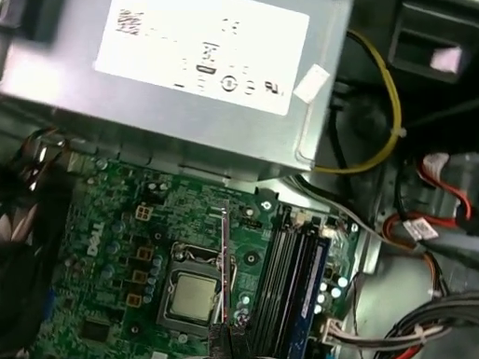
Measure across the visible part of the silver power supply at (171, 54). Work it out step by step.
True span ~ 11.3 cm
Edge pixels: (54, 34), (331, 83)
Apparent span = sqrt((331 - 54)**2 + (83 - 34)**2) = 281 px
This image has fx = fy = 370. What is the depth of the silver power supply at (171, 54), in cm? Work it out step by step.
Depth = focal length * true span / apparent span = 370 * 11.3 / 281 = 14.9 cm
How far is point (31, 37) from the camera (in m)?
0.145
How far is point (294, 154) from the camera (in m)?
0.150
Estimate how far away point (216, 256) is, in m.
0.288
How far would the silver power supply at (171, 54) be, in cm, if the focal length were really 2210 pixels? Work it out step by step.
Depth = focal length * true span / apparent span = 2210 * 11.3 / 281 = 88.9 cm
